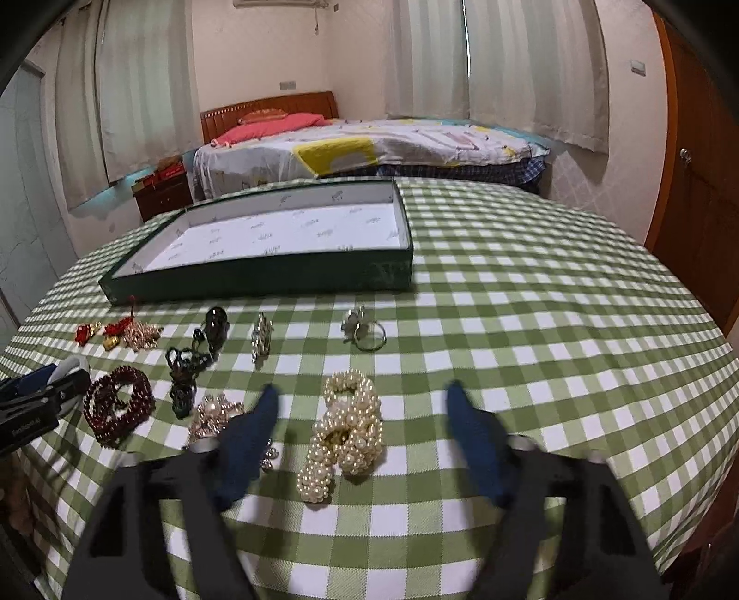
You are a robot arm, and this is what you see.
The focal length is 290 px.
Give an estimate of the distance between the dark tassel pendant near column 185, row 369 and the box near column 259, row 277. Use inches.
3.5 in
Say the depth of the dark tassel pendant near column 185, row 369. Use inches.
5.9 in
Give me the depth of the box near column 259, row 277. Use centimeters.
20.5 cm
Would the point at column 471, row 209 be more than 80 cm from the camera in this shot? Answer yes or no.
no
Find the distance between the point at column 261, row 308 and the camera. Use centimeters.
20.6 cm
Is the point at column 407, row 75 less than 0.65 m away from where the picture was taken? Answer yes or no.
no
